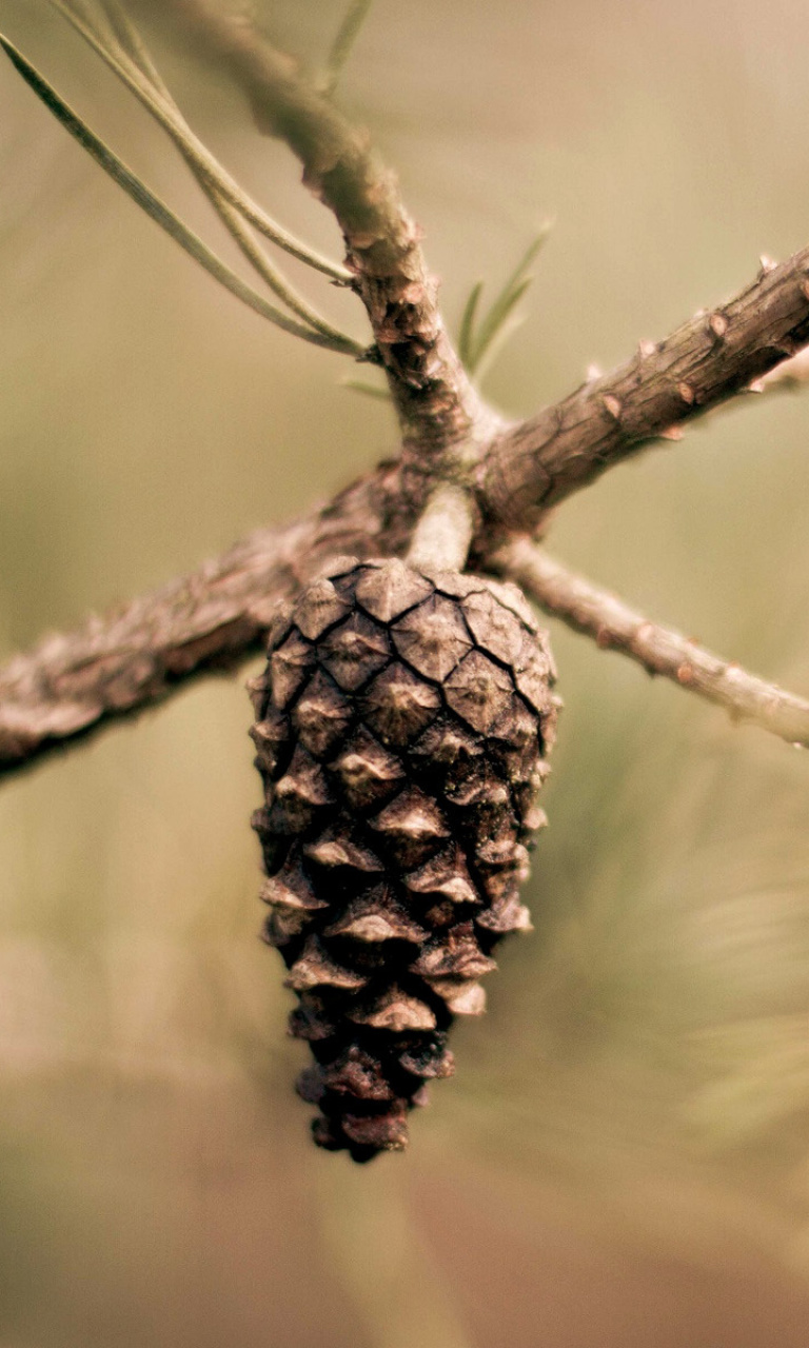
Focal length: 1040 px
length the pine cone seen at (396, 821) please
Reply in plain English. Answer: I'd guess 1.8 in.
How much is the width of the pine cone seen at (396, 821)? Reply in plain English. Answer: 0.8 in
Estimate how far from the lens the pine cone seen at (396, 821) is. Reply in plain English. Answer: Roughly 3.1 in.
